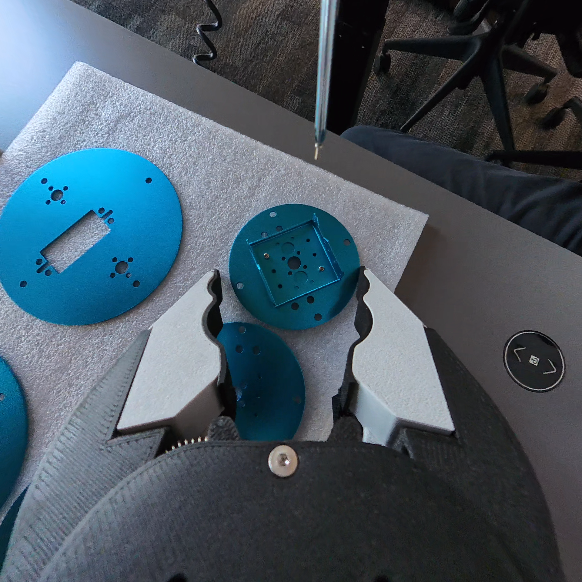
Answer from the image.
A string stretched from the foam sheet located at [220, 176] to the slotted large disc located at [91, 236] would measure 9 centimeters.
Of the two, the plain small disc located at [264, 378] and the foam sheet located at [220, 176], the one nearest the camera is the plain small disc.
The small blue disc located at [330, 302] lies at roughly 15 centimeters from the camera.
A string stretched from the small blue disc located at [330, 302] to the square bracket located at [294, 263] would measure 3 centimeters.
The slotted large disc located at [91, 236] appears at a camera distance of 16 centimeters.
Along the camera's viewing axis, the square bracket located at [294, 263] is 15 centimeters out.
